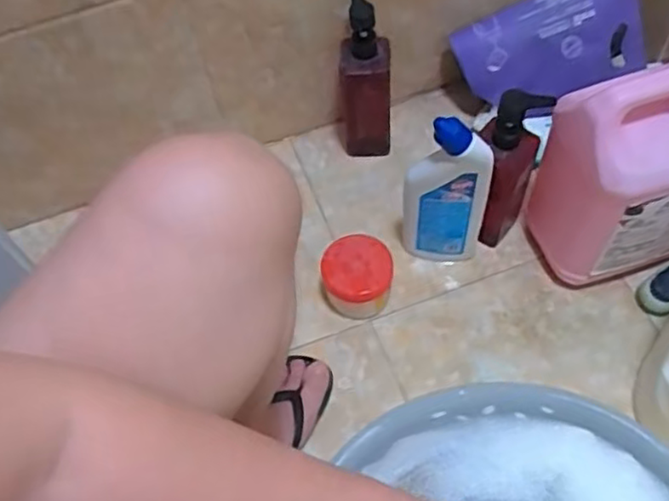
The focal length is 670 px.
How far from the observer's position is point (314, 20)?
0.66 m

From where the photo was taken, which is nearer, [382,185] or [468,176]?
[468,176]

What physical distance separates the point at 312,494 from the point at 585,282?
44.4cm

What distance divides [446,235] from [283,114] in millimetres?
227

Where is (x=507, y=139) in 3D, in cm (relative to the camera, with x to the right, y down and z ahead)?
(15.8, -10.1, 61.3)

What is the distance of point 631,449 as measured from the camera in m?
0.45

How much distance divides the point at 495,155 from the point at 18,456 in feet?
1.57

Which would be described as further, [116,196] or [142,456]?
[116,196]

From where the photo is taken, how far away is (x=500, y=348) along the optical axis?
0.69 m

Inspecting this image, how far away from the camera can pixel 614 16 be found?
70.1cm

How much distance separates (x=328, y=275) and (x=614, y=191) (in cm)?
27.2

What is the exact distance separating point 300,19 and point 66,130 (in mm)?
243

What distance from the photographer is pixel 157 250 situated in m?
0.32

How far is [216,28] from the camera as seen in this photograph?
611 mm

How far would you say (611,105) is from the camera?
53.2 cm

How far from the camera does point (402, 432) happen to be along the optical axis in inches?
18.17

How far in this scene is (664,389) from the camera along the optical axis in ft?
1.94

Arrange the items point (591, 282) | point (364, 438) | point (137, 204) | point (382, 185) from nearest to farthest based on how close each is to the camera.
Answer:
point (137, 204) → point (364, 438) → point (591, 282) → point (382, 185)

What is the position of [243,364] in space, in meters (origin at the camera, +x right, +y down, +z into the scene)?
(-0.050, 0.063, 0.372)

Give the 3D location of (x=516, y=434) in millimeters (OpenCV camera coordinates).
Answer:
(125, 126, 462)

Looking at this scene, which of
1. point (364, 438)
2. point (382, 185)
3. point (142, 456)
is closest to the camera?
point (142, 456)

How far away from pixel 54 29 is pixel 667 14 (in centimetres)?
61.4

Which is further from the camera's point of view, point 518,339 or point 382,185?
point 382,185
